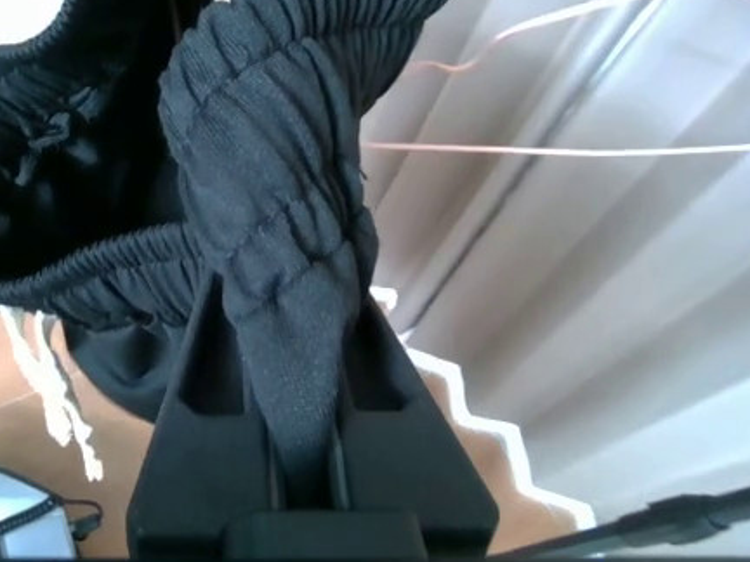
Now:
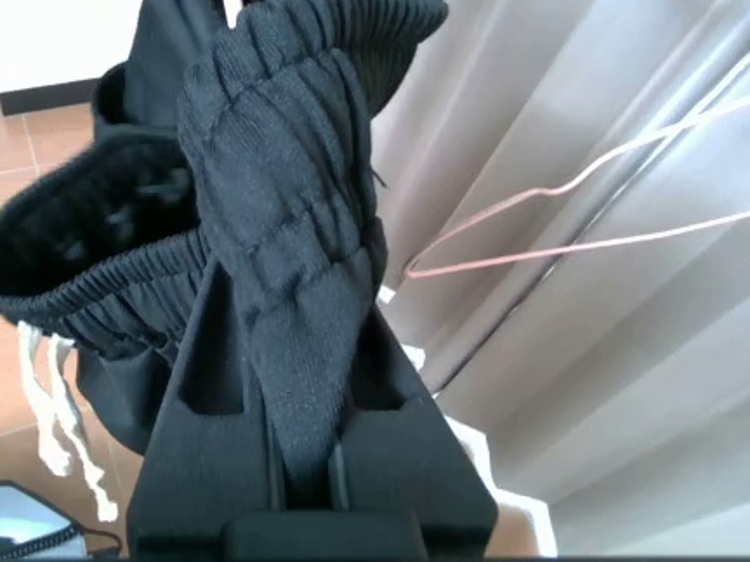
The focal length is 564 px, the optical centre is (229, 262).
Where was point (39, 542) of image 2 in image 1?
[17, 517]
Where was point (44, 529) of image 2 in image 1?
[23, 505]
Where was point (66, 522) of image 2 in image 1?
[45, 496]
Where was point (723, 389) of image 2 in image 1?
[673, 297]
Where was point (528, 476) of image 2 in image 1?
[499, 399]
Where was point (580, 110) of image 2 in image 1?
[523, 30]
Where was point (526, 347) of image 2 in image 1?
[488, 277]
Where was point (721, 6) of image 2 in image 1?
out of view
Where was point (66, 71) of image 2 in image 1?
[1, 38]
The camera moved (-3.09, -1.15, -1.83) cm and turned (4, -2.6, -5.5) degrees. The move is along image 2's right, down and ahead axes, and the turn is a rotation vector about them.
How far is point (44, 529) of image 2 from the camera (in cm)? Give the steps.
Same point in image 1: (23, 505)
Lens distortion: small
Without the rotation = (23, 505) rotated by (-4, 2.6, 5.5) degrees = (21, 528)
Shift in x = 21 - 44 = -23 px
Pixels from centre = 21 - 229 = -208 px
Depth = (focal length * move right - pixels from centre * move ahead) / shift = (564 * (-3.09) - (-208) * (-1.83)) / (-23) = (-1742.76 - 380.64) / (-23) = -2123.4 / (-23) = 92.3 cm
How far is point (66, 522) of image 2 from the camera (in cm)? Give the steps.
Same point in image 1: (45, 496)
Lens distortion: small
Without the rotation = (45, 496) rotated by (-4, 2.6, 5.5) degrees = (44, 522)
Shift in x = 44 - 66 = -22 px
Pixels from centre = 44 - 229 = -185 px
Depth = (focal length * move right - pixels from centre * move ahead) / shift = (564 * (-3.09) - (-185) * (-1.83)) / (-22) = (-1742.76 - 338.55) / (-22) = -2081.31 / (-22) = 94.6 cm
